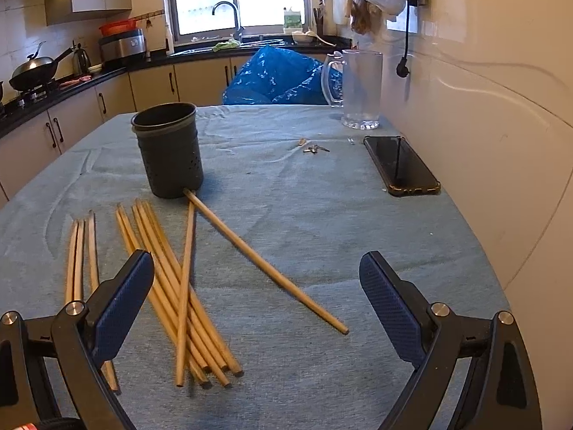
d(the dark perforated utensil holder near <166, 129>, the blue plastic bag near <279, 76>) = 67.5 cm
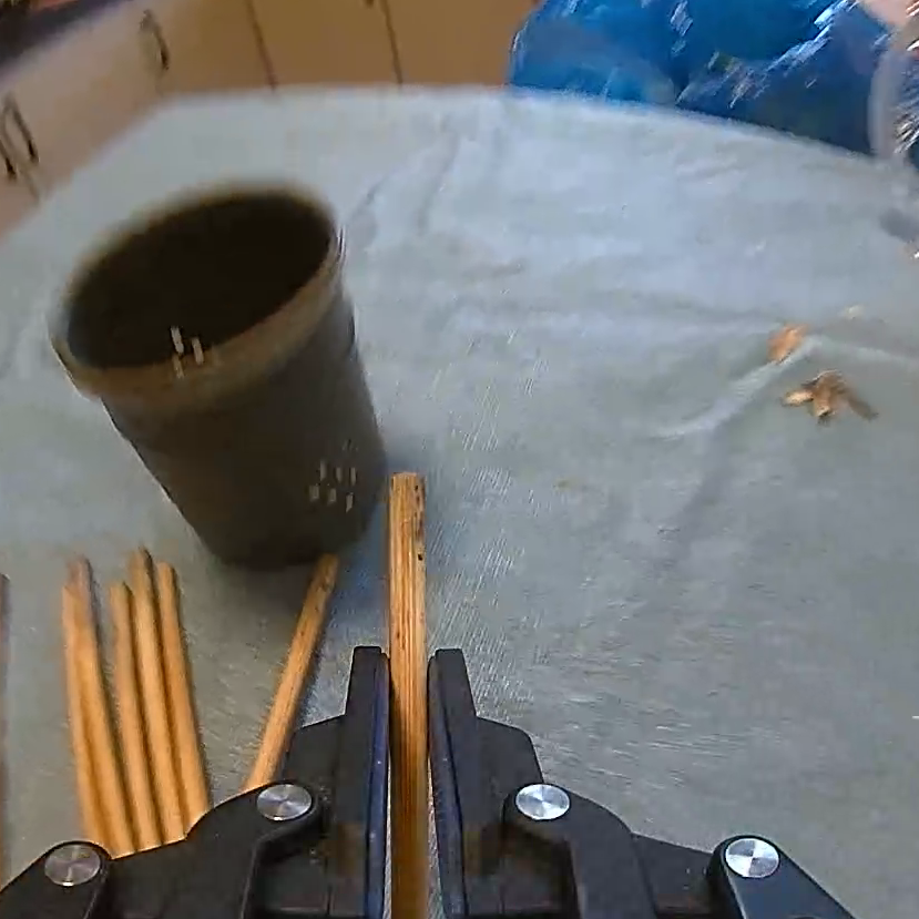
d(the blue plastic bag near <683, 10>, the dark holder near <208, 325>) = 62.4 cm
